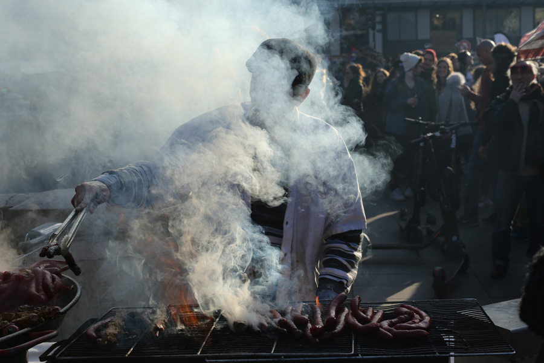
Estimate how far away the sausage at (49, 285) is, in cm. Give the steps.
Endpoints: (49, 266), (49, 300)
Actual size ≈ 17.9 cm
Size in the image = 300 − 266 = 34 px
Focal length ≈ 450 px
Distance from the camera = focal length × actual size ÷ size in the image = 450 × 17.9 ÷ 34 = 236.9 cm
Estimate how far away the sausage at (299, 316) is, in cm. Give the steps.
Endpoints: (294, 306), (304, 327)
Actual size ≈ 11.9 cm
Size in the image = √((304 − 294)² + (327 − 306)²) = 23 px
Distance from the camera = focal length × actual size ÷ size in the image = 450 × 11.9 ÷ 23 = 232.8 cm
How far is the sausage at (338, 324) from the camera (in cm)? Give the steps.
Endpoints: (347, 308), (325, 339)
Actual size ≈ 19.0 cm
Size in the image = √((347 − 325)² + (339 − 308)²) = 38 px
Distance from the camera = focal length × actual size ÷ size in the image = 450 × 19.0 ÷ 38 = 225.0 cm
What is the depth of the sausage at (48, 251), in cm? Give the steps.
Endpoints: (39, 254), (60, 248)
Actual size ≈ 9.6 cm
Size in the image = √((60 − 39)² + (254 − 248)²) = 22 px
Distance from the camera = focal length × actual size ÷ size in the image = 450 × 9.6 ÷ 22 = 196.4 cm
